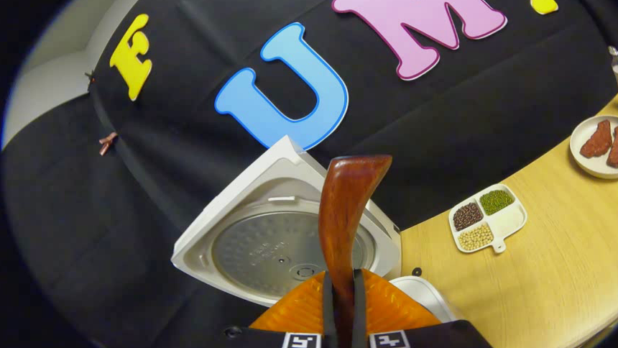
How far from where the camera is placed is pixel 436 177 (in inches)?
20.80

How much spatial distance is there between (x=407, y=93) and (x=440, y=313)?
0.480 meters

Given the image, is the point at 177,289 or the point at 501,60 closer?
the point at 501,60

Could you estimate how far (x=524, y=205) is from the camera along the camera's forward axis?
0.301 meters

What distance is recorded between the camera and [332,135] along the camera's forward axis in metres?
0.537

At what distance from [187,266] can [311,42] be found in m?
0.528

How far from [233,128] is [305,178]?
1.468ft

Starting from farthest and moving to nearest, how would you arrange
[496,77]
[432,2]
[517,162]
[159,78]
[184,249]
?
[159,78] → [517,162] → [496,77] → [432,2] → [184,249]

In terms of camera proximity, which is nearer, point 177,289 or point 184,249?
point 184,249

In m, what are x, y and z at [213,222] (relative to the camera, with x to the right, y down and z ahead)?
(-0.089, 0.050, 0.194)

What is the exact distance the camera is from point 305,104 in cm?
51.6

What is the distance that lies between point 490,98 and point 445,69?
141 mm

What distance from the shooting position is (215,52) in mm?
487

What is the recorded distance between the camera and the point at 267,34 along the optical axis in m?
0.453

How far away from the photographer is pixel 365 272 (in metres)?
0.127

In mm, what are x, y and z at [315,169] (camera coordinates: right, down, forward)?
(5, -4, 179)

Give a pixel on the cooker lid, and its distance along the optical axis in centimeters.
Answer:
(273, 241), 22.0 centimeters

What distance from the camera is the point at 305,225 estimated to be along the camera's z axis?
8.34 inches
